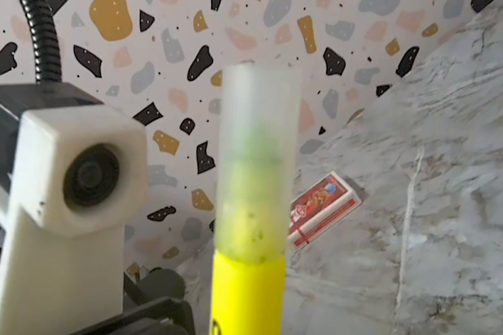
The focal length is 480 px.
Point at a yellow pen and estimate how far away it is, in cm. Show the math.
Location: (261, 231)
Edge pixels: (211, 301), (281, 306)
Size in the image = √((281 - 211)² + (306 - 301)²) = 70 px
True size ≈ 1.4 cm
Depth = focal length × true size / size in the image = 480 × 1.4 / 70 = 9.6 cm
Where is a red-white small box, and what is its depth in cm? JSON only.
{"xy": [327, 201], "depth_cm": 51.7}
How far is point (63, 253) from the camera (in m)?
0.151
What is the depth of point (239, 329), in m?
0.098
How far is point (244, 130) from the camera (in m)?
0.092
